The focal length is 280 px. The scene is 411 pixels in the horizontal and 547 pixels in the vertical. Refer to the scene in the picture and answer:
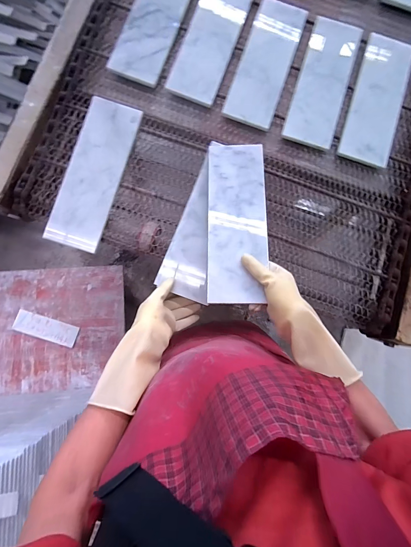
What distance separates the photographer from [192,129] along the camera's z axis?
61.6cm

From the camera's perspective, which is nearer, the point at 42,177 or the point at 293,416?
the point at 293,416

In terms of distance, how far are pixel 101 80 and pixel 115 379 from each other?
2.031 ft

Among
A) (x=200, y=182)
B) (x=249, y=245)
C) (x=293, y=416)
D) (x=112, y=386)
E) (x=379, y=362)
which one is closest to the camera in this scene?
(x=293, y=416)

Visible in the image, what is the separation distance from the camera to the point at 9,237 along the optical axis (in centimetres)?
133.3

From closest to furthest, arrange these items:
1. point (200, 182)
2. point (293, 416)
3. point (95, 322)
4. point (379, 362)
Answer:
point (293, 416)
point (200, 182)
point (95, 322)
point (379, 362)

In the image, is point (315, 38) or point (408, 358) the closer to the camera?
point (315, 38)

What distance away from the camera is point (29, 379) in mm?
1056

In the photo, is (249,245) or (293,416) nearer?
(293,416)

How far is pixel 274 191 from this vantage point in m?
0.609

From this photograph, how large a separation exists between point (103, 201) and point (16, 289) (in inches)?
30.82

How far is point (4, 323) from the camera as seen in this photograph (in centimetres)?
108.0

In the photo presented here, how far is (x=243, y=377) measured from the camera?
0.806 ft

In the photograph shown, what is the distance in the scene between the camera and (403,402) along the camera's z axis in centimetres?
127.4

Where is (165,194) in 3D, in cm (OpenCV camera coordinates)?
(-8.4, -16.6, 59.6)

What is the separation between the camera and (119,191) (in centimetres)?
58.2

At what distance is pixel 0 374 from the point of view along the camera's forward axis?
3.450ft

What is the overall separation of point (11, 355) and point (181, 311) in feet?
2.873

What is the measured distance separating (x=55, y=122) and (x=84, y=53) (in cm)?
16.9

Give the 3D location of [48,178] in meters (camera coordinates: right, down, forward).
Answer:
(-0.329, -0.199, 0.593)

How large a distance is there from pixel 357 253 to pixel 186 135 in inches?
17.53

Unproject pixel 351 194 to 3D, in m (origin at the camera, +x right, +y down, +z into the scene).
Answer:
(0.320, -0.173, 0.617)

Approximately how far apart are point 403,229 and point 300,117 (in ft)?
1.082
